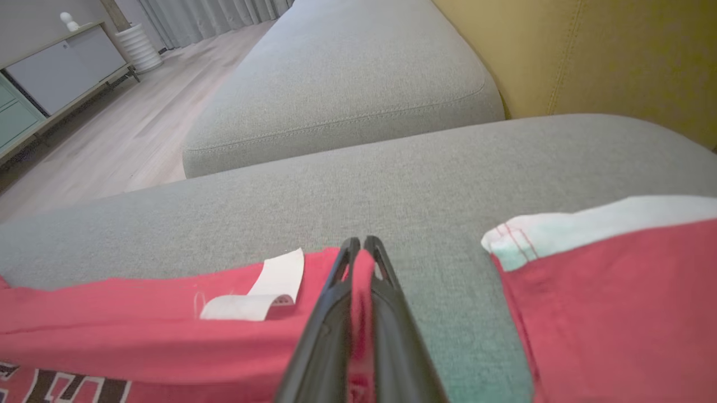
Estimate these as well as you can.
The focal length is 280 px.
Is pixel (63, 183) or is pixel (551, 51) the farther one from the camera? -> Of pixel (63, 183) and pixel (551, 51), the one farther from the camera is pixel (63, 183).
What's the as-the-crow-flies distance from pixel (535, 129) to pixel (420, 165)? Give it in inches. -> The actual distance between pixel (535, 129) and pixel (420, 165) is close to 4.8 inches.
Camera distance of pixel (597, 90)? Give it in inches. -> The distance from the camera to pixel (597, 90) is 12.6 inches.
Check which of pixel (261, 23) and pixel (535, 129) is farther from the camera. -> Comparing pixel (535, 129) and pixel (261, 23), the more distant object is pixel (261, 23).
